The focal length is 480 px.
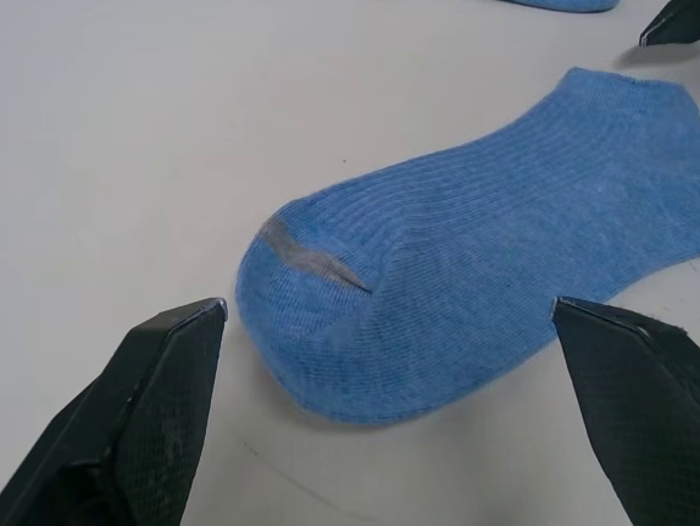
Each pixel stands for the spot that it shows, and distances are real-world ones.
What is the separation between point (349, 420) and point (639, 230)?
0.410 ft

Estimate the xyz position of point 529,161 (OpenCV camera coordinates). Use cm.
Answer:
(6.9, -3.9, 18.3)

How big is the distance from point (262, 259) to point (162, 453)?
0.256 ft

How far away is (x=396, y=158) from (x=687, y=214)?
10.9cm

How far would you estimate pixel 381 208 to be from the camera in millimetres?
152

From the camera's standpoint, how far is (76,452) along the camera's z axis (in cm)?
5.5

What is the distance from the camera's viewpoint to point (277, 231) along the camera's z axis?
0.149 metres

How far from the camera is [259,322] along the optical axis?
13.0 centimetres

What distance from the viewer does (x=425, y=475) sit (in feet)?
0.391

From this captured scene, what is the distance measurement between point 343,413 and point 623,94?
0.189m

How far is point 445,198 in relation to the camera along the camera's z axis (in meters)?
0.161

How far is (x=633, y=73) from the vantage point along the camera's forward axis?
0.232 meters

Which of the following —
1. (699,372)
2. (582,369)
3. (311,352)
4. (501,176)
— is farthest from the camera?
(501,176)

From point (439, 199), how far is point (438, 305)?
4.3 cm

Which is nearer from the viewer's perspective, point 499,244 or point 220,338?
point 220,338

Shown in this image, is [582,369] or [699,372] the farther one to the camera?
[582,369]

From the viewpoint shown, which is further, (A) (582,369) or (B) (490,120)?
(B) (490,120)

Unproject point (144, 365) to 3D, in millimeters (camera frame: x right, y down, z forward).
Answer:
(-29, 14, 66)

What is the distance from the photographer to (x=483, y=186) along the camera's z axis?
0.560 feet

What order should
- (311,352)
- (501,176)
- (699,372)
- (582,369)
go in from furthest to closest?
(501,176) → (311,352) → (582,369) → (699,372)

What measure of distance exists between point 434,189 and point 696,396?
4.39 inches

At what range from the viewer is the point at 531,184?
176 millimetres

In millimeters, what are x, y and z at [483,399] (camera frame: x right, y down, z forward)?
(37, 38, 132)
